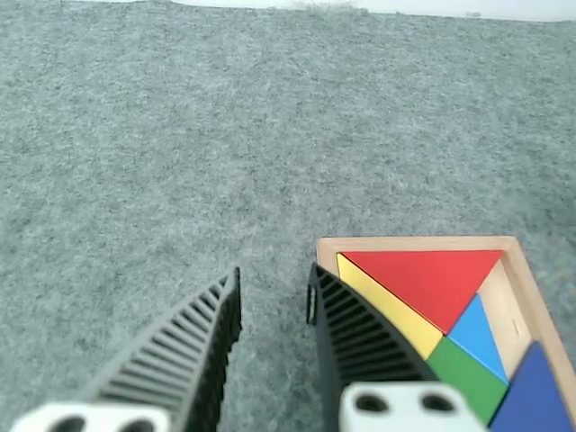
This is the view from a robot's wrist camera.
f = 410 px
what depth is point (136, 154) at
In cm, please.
27.6 cm

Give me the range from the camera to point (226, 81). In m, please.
0.327 m

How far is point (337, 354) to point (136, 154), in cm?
22.6 cm

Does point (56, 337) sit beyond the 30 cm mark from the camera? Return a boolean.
false

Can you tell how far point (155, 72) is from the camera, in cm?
32.9 cm

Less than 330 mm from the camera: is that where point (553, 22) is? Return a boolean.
false

